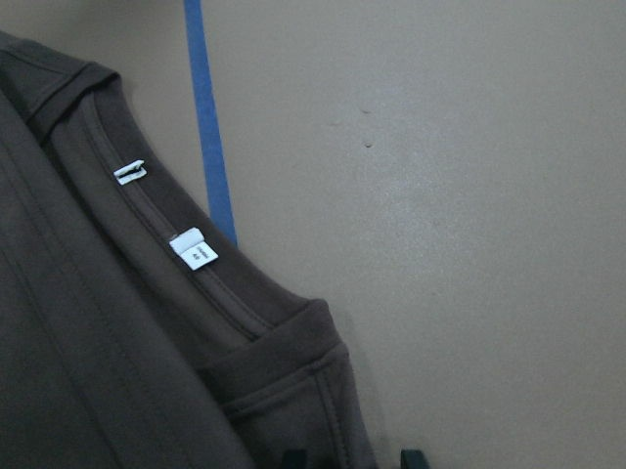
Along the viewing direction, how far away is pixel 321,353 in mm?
171 millimeters
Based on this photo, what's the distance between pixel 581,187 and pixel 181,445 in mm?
196 millimeters
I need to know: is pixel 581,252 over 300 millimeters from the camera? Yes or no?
No
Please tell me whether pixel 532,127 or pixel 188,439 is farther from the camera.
Pixel 532,127
